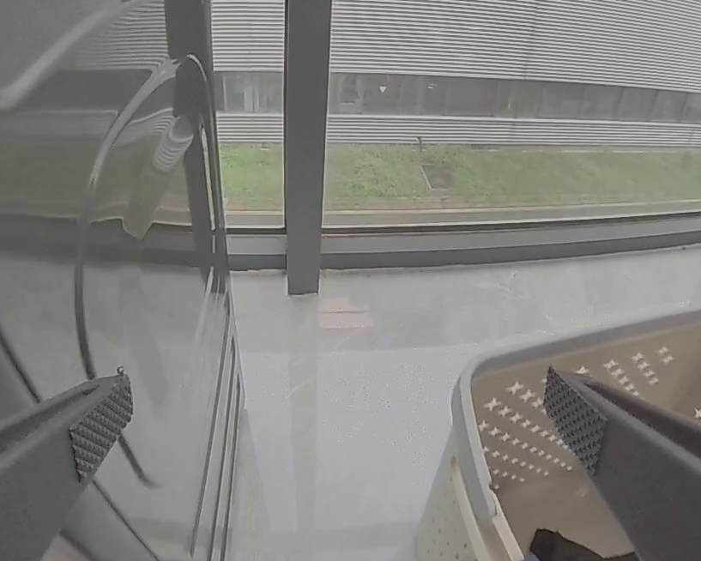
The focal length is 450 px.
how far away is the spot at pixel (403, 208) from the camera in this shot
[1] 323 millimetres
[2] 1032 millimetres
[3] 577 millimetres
2

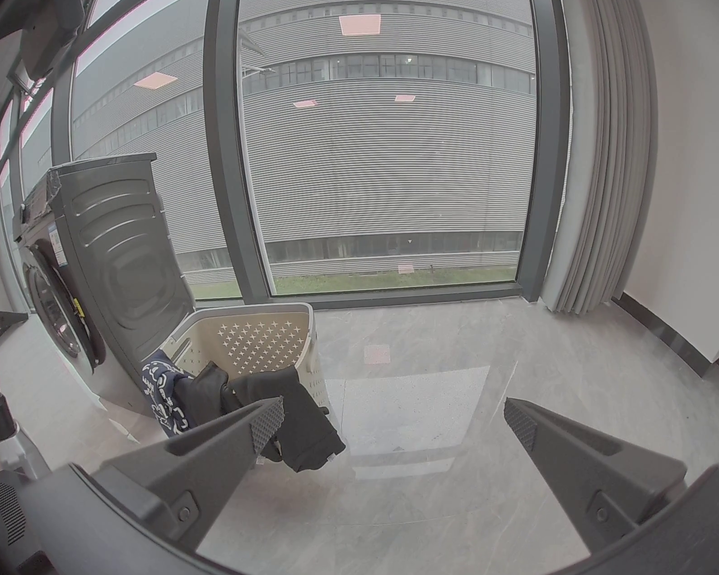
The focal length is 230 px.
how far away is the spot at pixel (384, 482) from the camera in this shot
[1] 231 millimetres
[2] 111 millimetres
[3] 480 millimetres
3

